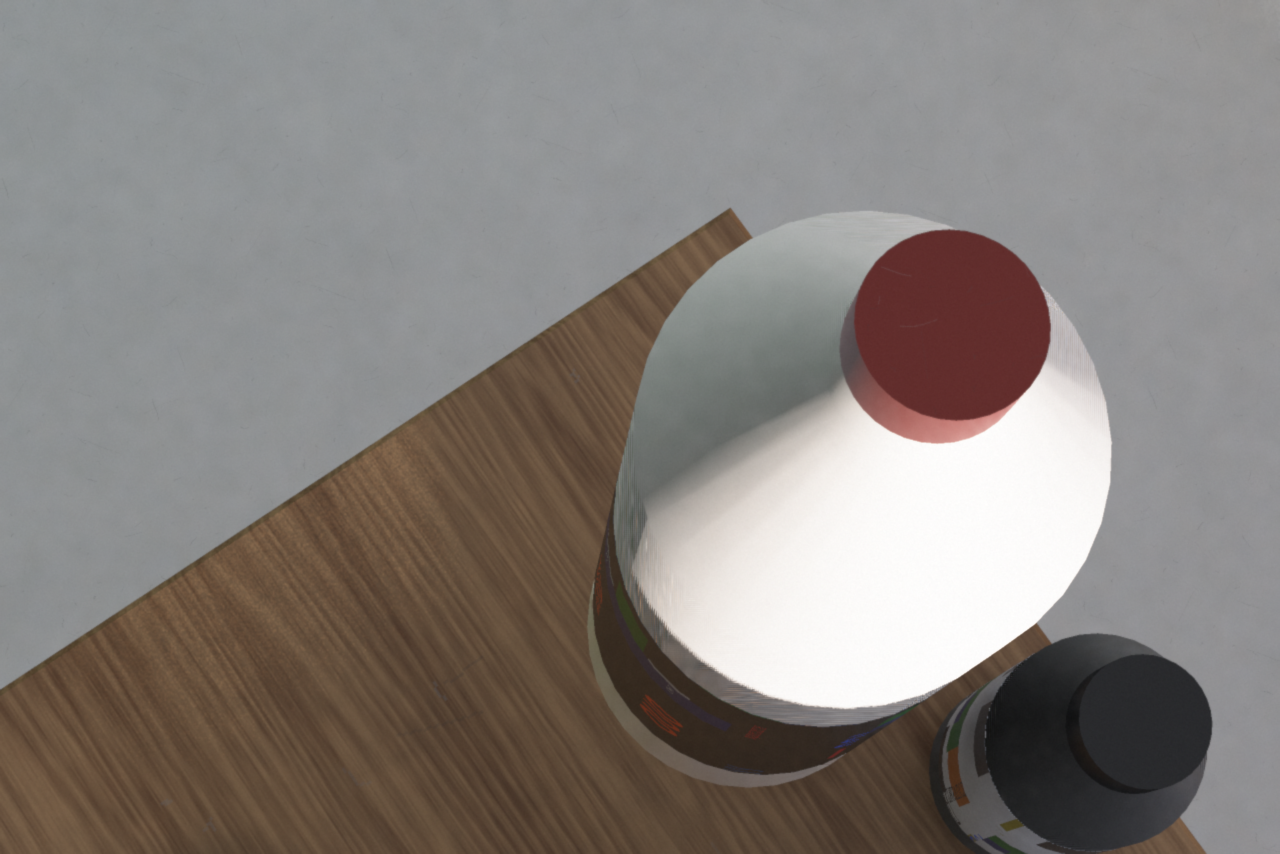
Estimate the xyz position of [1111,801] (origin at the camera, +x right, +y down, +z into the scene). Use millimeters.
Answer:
(108, 86, 549)

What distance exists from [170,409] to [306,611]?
873 mm

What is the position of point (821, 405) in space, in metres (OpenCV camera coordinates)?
(0.029, -0.003, 0.387)

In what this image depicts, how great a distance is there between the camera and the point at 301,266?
1531 mm

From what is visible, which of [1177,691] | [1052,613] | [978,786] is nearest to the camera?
[1177,691]

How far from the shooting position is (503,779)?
0.651 metres

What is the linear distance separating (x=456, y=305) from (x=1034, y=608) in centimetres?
112.3

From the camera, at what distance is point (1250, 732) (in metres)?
1.497

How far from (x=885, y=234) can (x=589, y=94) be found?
1.162 meters

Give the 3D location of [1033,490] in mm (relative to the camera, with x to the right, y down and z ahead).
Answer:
(66, 11, 405)

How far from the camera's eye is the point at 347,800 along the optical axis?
64.7 cm

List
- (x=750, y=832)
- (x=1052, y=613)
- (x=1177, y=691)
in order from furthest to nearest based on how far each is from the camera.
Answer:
(x=1052, y=613), (x=750, y=832), (x=1177, y=691)

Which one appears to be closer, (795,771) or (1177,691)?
(1177,691)

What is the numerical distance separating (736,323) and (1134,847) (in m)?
0.299

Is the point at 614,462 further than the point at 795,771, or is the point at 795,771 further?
the point at 614,462

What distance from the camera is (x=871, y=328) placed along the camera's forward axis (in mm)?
361

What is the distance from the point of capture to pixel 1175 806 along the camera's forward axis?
1.841 ft

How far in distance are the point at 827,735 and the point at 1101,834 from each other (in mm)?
82

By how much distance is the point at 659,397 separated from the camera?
430 millimetres

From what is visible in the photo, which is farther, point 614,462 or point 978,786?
point 614,462

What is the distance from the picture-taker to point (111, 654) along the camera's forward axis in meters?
0.652

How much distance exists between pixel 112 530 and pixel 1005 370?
119.0 cm

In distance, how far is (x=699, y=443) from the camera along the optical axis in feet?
1.367
